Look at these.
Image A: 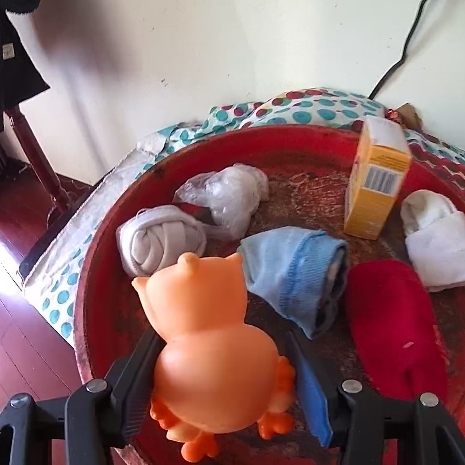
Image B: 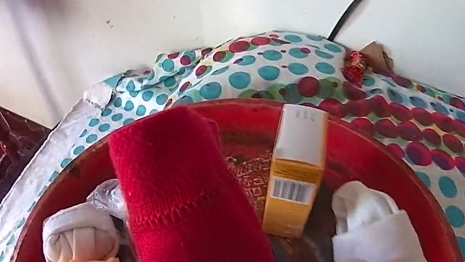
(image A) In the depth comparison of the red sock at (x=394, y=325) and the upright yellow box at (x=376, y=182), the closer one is the red sock.
